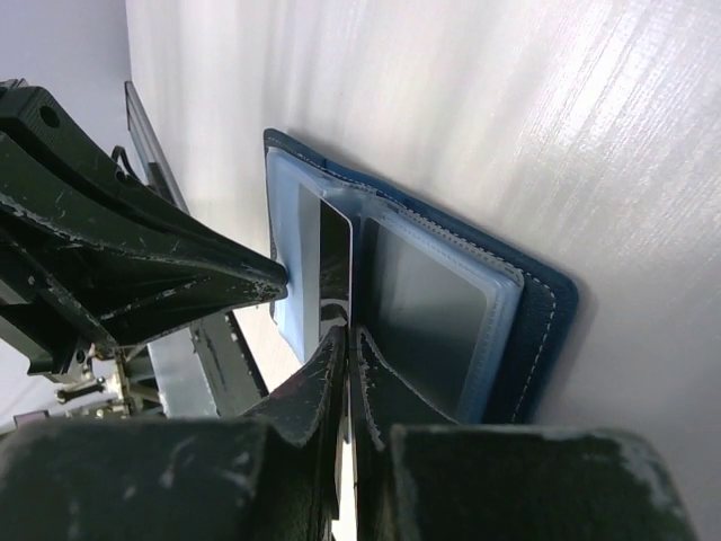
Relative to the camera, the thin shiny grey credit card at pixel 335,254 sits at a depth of 16 cm.
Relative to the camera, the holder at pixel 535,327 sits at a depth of 10 cm.
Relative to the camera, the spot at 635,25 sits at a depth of 7 cm.
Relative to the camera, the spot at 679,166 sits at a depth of 7 cm.
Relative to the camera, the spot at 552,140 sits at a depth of 9 cm.
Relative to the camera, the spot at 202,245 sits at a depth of 19 cm.
